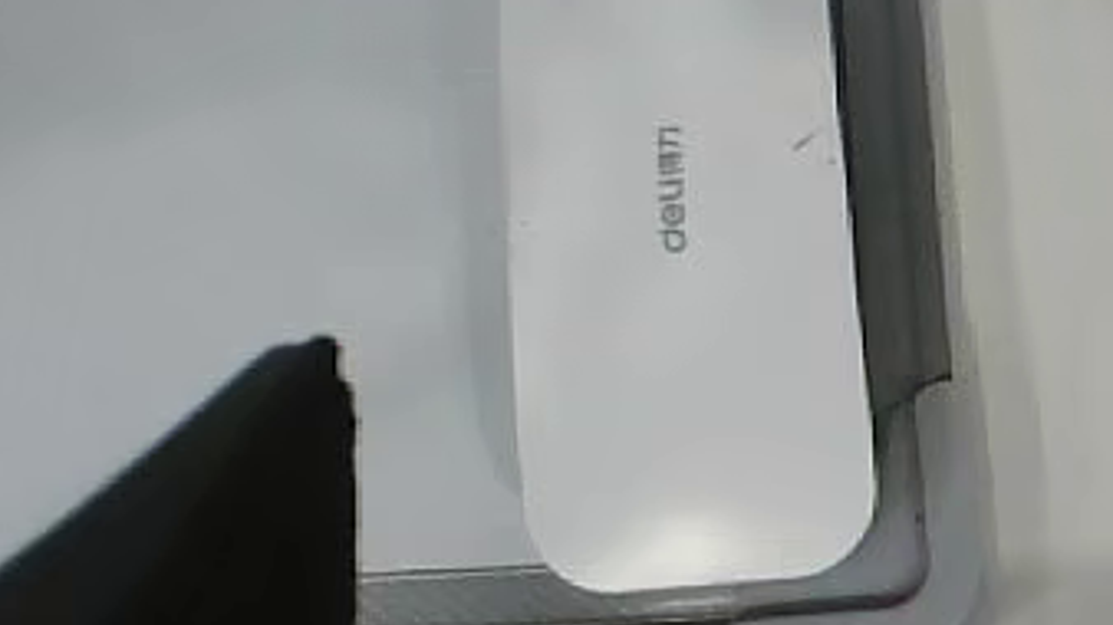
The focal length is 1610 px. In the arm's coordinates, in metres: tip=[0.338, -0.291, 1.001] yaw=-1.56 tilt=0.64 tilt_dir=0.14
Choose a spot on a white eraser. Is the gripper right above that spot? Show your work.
White eraser: at (696, 429)
Spot straight below the gripper: (820, 440)
Gap right in the image ≈ -0.021 m
Gap up in the image ≈ 0.002 m
Image right, in the arm's axes = (cos(yaw), sin(yaw)) = (cos(-1.56), sin(-1.56)) = (0.011, -1.000)
Image up, in the arm's axes = (-sin(yaw), cos(yaw)) = (1.000, 0.011)
Move = gap right × image right + gap up × image up = -0.021 × (0.011, -1.000) + 0.002 × (1.000, 0.011) = (0.002, 0.021) m
Target = tip + move = (0.338, -0.291) + (0.002, 0.021) = (0.340, -0.270) m
Length of the move = √(0.002² + 0.021²) = 0.021 m
Lined up (within 0.02 m)? 0.021 ≥ 0.02, so no
